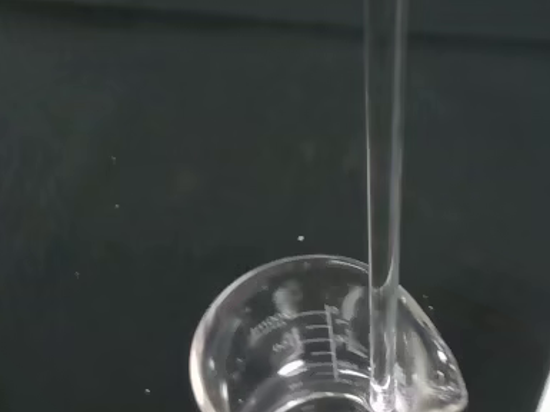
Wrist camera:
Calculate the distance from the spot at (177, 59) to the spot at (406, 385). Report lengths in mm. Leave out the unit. 264
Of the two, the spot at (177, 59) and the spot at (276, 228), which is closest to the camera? spot at (276, 228)
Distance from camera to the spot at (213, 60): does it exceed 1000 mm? No
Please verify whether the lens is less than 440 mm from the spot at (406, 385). Yes
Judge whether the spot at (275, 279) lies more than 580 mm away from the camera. No
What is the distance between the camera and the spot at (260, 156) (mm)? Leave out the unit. 422
